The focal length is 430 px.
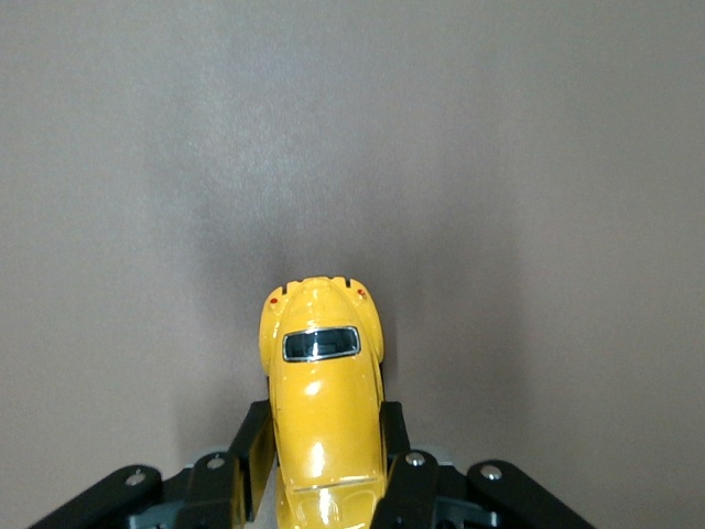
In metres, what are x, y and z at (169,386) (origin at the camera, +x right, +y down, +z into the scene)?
(-0.075, 0.049, 0.172)

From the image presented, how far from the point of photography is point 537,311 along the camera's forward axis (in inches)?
7.07

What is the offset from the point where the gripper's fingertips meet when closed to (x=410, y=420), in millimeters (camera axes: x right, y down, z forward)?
(34, 5, 15)

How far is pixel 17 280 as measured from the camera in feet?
0.54

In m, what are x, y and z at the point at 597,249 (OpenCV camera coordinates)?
(0.103, -0.007, 0.180)

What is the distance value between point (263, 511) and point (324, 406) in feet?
0.23

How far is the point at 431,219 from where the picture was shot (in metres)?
0.17

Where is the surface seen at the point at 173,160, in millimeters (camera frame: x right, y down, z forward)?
(-71, -42, 167)

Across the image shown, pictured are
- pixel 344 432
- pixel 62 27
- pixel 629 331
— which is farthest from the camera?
pixel 629 331

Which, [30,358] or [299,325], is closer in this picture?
[299,325]

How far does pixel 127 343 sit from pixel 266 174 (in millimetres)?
87

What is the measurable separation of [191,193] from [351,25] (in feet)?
0.30

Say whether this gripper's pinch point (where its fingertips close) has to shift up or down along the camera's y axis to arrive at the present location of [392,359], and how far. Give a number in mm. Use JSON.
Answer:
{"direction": "up", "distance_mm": 21}

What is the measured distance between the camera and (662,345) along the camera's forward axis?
0.18 metres

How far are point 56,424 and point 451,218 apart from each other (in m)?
0.18

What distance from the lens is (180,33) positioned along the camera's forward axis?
0.16 meters

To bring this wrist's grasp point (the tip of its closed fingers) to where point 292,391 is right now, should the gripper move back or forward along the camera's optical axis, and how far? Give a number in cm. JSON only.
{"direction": "back", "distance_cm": 2.3}

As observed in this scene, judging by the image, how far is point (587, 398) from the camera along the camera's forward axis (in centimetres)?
18.4

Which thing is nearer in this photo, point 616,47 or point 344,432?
point 344,432

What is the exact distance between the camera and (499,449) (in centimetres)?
18.2

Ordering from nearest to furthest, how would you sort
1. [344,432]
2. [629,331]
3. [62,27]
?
[344,432] → [62,27] → [629,331]

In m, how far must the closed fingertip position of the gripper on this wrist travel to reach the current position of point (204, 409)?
0.05

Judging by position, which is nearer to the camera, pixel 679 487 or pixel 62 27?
pixel 62 27

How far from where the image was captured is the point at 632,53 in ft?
0.57

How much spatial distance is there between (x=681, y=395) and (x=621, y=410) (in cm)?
2.8

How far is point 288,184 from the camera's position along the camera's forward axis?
0.17 meters

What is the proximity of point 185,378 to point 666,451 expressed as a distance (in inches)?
8.29
